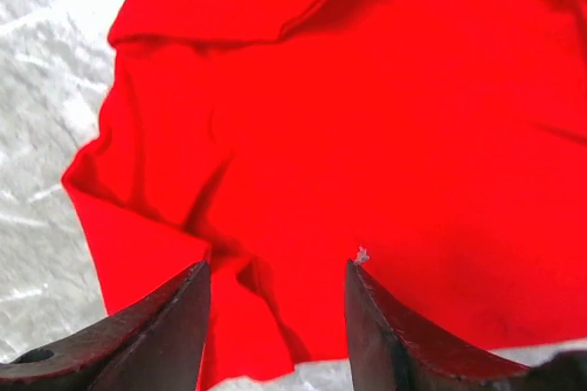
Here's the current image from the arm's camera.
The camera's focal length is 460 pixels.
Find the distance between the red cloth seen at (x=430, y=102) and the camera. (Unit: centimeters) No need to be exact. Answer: 19 cm
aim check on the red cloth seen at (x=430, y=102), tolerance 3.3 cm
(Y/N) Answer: N
